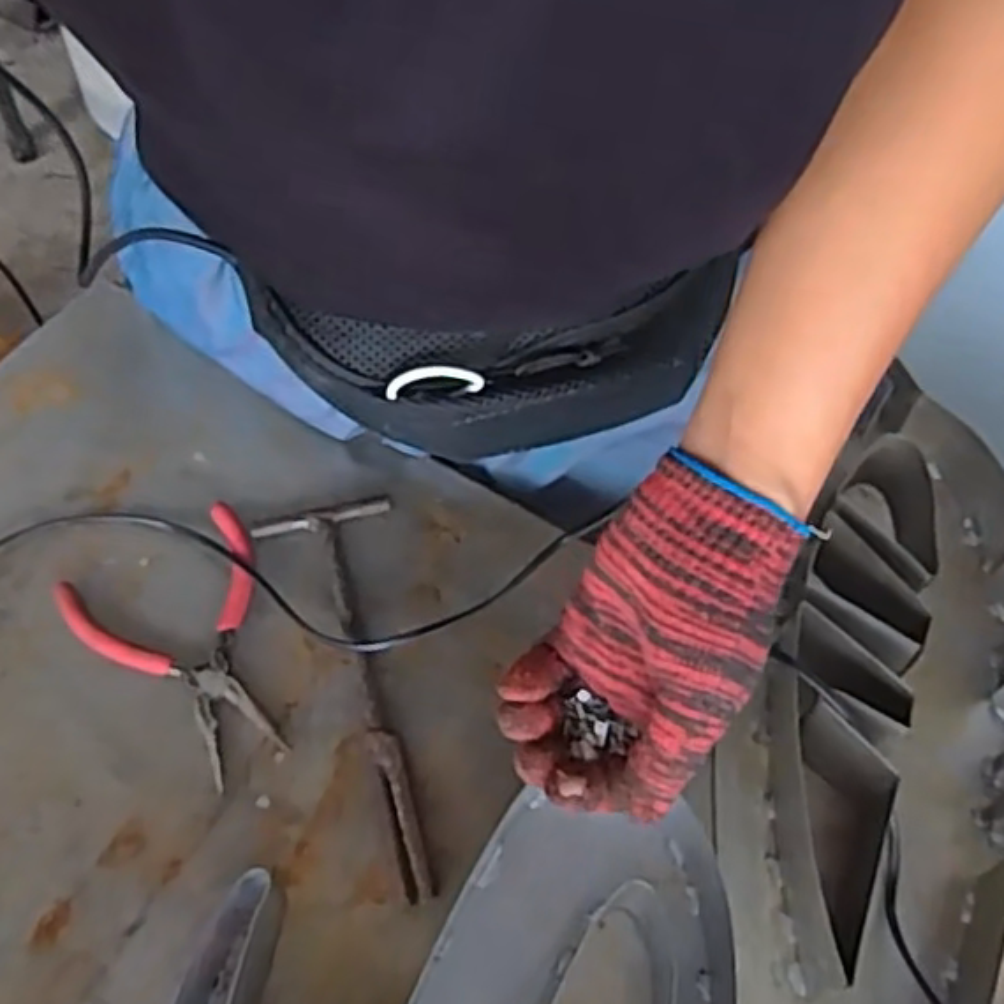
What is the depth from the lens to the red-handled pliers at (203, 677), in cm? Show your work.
Opposite edges: (217, 502), (221, 794)
True size across the line of sight ≈ 15.4 cm
Size in pixels = √((221 − 217)² + (794 − 502)²) = 292 px
Focal length ≈ 1050 px
Depth = focal length × true size / size in pixels = 1050 × 15.4 / 292 = 55.4 cm
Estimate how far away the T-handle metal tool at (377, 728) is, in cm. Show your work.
Opposite edges: (367, 499), (414, 905)
True size across the line of sight ≈ 21.3 cm
Size in pixels = √((414 − 367)² + (905 − 499)²) = 409 px
Depth = focal length × true size / size in pixels = 1050 × 21.3 / 409 = 54.7 cm
